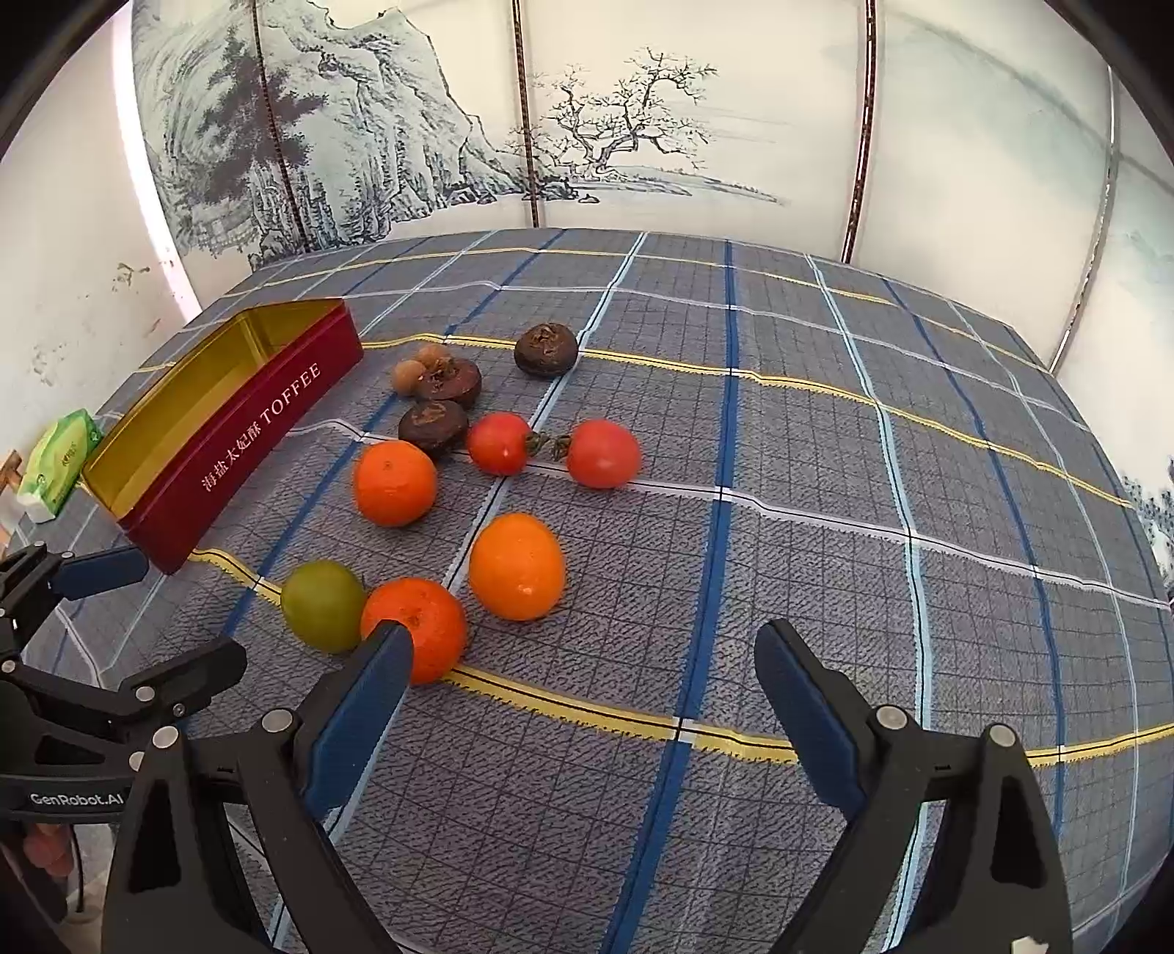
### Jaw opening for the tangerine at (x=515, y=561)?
Approximately 35 mm

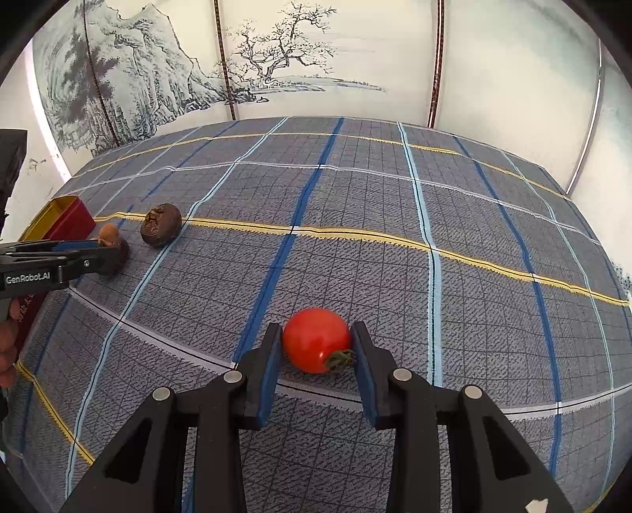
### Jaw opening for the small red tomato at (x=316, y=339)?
Approximately 30 mm

